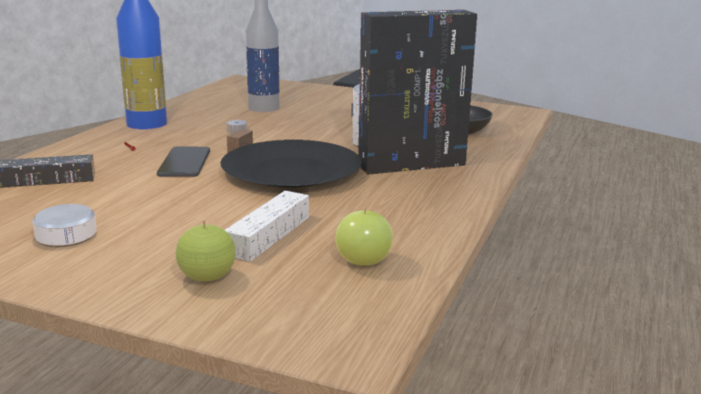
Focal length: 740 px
Distance (the block at x=239, y=139, the can at x=64, y=225) - 1.5 feet.
camera depth of the block at x=239, y=139 - 4.7 feet.
the can at x=64, y=225 distance from lens - 3.4 feet.
